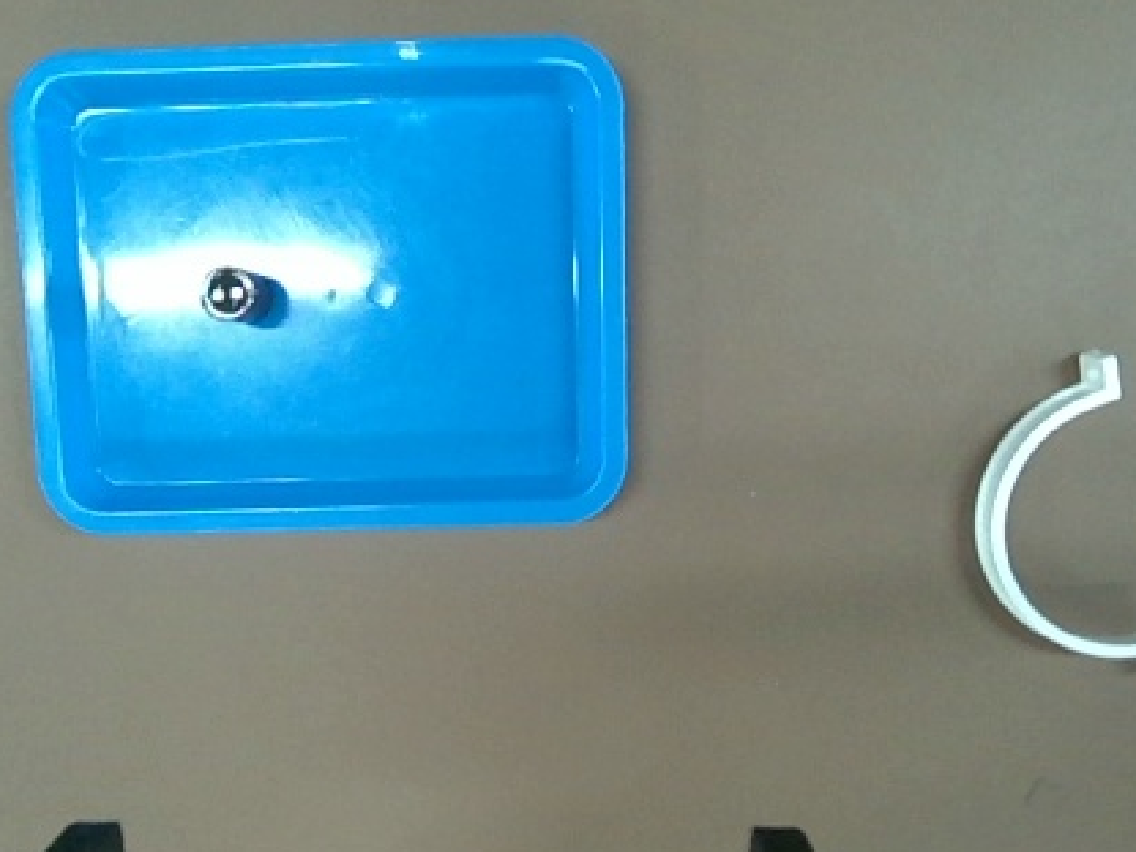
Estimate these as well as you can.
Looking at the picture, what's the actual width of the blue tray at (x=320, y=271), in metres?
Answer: About 0.331 metres.
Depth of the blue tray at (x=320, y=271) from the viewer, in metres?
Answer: About 0.608 metres.
